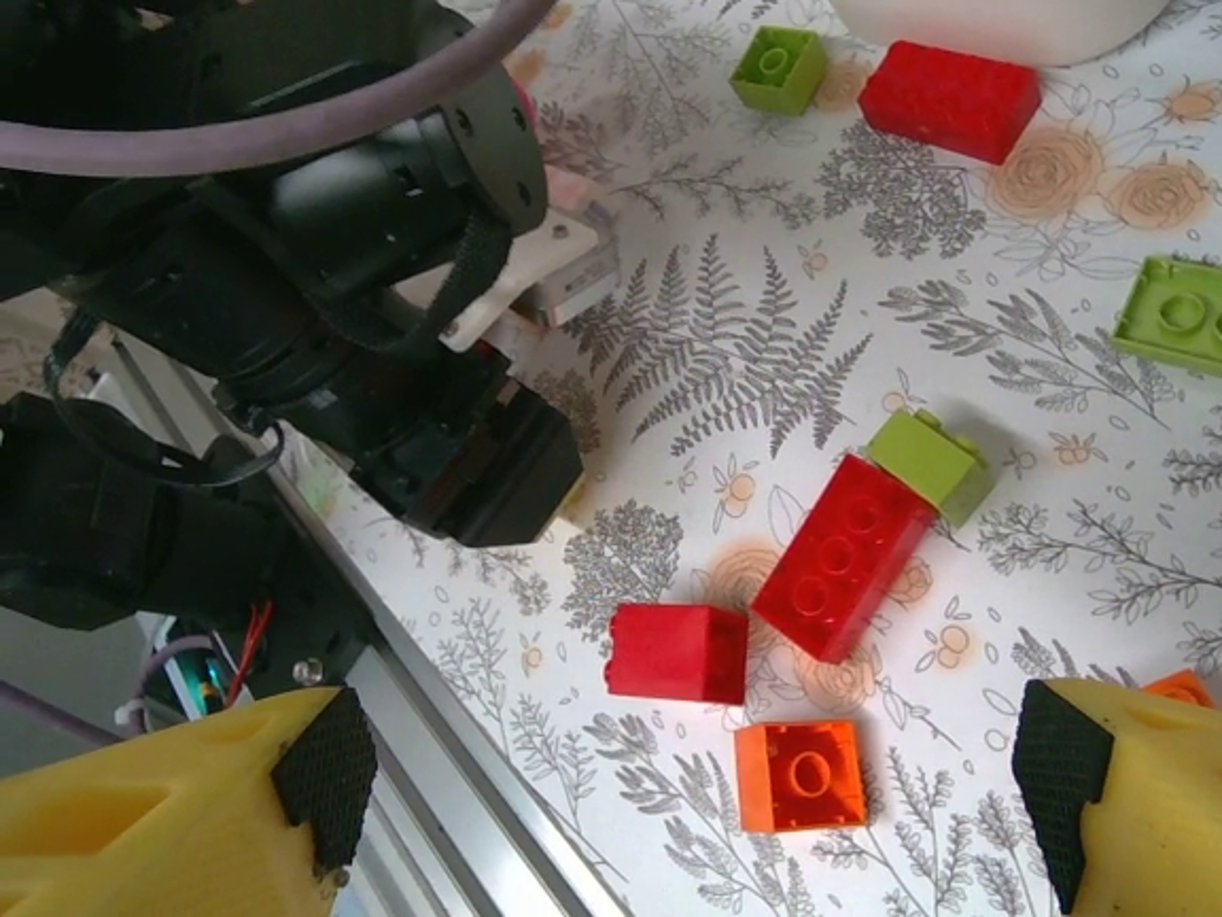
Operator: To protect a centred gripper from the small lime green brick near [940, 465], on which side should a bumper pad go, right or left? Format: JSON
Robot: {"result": "right"}
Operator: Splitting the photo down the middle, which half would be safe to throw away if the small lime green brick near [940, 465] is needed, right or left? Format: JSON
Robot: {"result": "left"}
